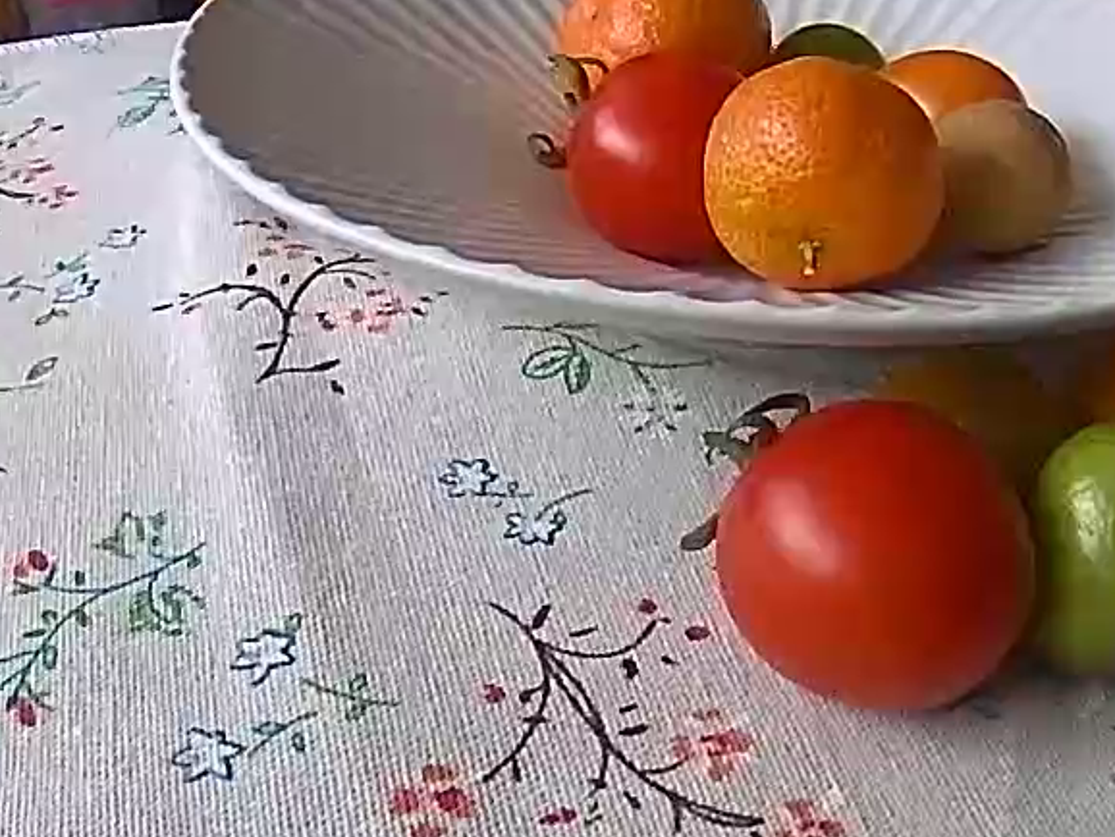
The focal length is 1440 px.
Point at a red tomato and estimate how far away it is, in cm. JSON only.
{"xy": [869, 540], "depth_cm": 15.9}
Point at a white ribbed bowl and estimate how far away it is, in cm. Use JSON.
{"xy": [365, 80], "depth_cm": 25.3}
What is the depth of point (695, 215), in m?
0.224
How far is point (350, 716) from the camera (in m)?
0.174
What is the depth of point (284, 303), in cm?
24.2
